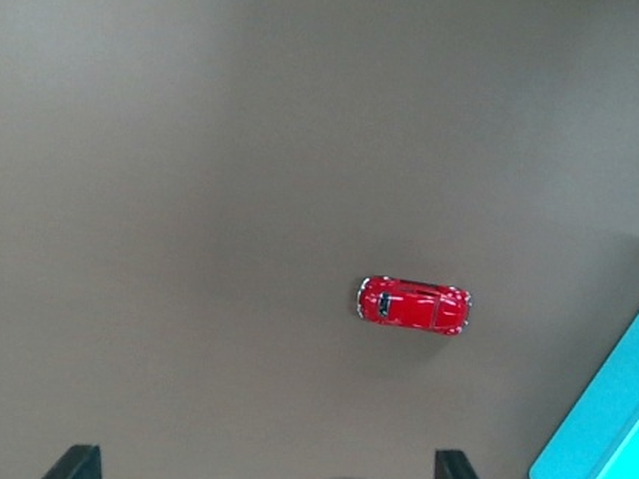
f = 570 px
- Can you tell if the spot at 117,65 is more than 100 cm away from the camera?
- nope
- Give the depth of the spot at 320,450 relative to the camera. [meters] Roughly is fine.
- It's about 0.57 m away.
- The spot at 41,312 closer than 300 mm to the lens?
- nope
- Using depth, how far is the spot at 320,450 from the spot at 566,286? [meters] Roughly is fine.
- Roughly 0.29 m in a straight line.
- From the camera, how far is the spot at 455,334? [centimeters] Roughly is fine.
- It's 56 cm away.
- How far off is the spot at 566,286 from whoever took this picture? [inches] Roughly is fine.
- 22 in.
